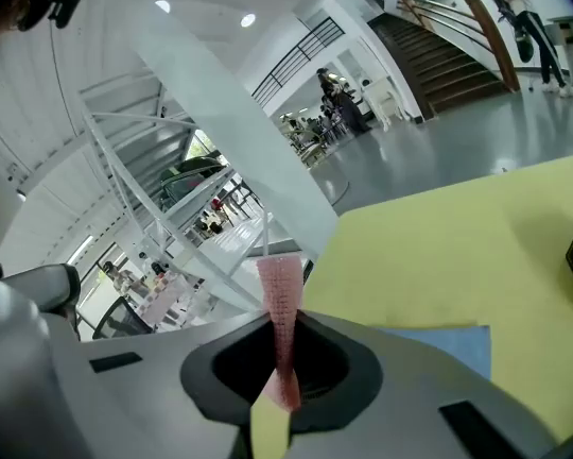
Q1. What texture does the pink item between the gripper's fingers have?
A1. It has a fine, grid-like woven texture.

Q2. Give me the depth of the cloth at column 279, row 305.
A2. Around 0.09 m

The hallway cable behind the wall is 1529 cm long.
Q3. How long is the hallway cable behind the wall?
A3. The hallway cable behind the wall is 1529 cm long.

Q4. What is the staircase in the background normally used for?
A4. It is used for walking up and down between floors.

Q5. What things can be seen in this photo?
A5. Gripper, pink cloth, yellow tabletop, blue flat piece, stairs, railings, chairs, people.

